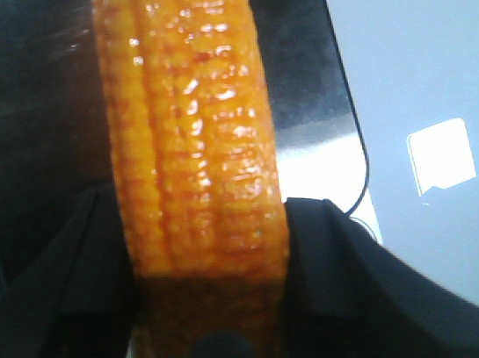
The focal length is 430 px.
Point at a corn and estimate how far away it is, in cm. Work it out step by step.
Pixel: (193, 155)
Edges: (111, 156), (274, 135)
Span in the image = √((274 - 111)² + (156 - 135)²) = 164 px
Real span ≈ 3.4 cm
Depth = focal length · real span / span in the image = 430 · 3.4 / 164 = 8.9 cm
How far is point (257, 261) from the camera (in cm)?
8.6
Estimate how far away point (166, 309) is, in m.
0.089
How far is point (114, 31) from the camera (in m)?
0.084
